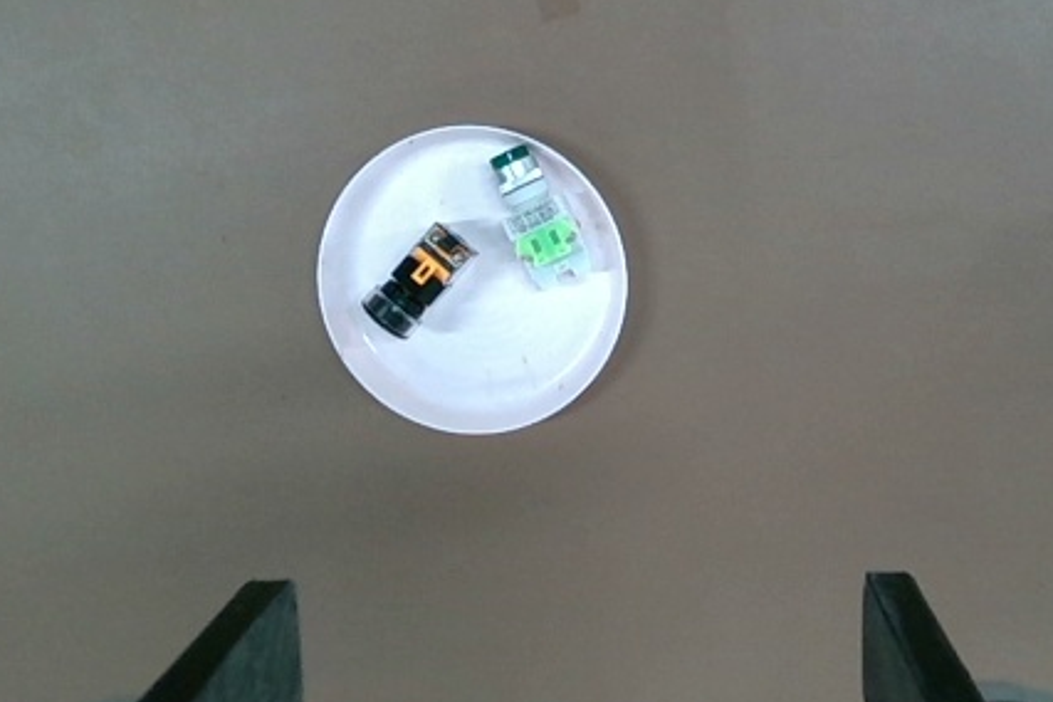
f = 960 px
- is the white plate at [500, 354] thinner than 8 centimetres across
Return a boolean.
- False
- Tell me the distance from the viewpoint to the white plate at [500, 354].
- I'd estimate 23.1 inches.
